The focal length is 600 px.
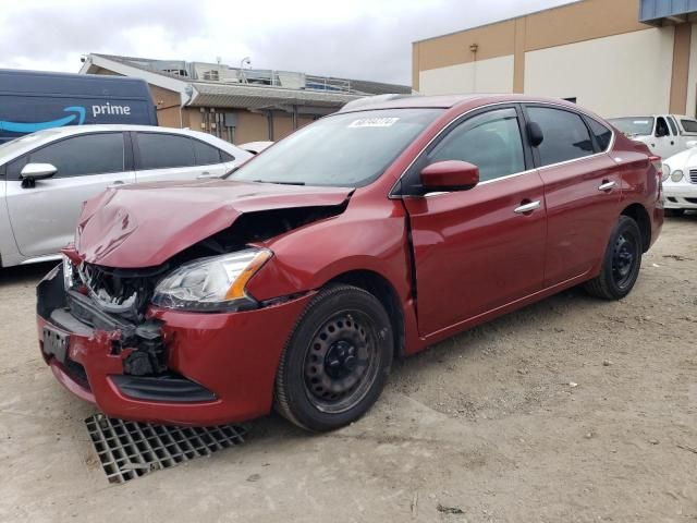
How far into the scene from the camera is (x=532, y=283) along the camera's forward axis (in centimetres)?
374

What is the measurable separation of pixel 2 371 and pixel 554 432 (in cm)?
314

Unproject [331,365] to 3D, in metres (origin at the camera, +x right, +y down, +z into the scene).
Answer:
(-0.08, 0.48, 2.74)

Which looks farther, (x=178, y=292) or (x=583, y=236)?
(x=583, y=236)

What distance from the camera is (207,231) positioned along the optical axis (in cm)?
249

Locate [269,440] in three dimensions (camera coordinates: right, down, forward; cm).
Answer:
(-37, 84, 278)

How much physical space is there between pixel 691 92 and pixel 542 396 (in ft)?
65.6

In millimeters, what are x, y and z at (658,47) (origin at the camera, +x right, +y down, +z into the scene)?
(10390, -7176, 19953)

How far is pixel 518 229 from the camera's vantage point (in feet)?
11.6

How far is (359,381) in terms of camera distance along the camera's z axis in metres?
2.89

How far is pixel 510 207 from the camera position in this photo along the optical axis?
348 cm

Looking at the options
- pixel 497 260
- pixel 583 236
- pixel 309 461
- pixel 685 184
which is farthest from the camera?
pixel 685 184

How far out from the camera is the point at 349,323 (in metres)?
2.79

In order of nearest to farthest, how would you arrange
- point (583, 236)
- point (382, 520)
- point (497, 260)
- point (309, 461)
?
1. point (382, 520)
2. point (309, 461)
3. point (497, 260)
4. point (583, 236)

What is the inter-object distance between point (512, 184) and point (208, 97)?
19178 millimetres

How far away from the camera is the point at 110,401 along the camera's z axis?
2436 mm

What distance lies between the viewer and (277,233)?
2725mm

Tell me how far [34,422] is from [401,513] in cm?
191

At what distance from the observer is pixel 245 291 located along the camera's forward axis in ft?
7.95

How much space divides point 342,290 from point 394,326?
1.58ft

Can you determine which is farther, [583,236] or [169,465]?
[583,236]

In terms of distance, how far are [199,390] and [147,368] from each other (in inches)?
9.0

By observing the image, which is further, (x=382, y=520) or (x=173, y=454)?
(x=173, y=454)
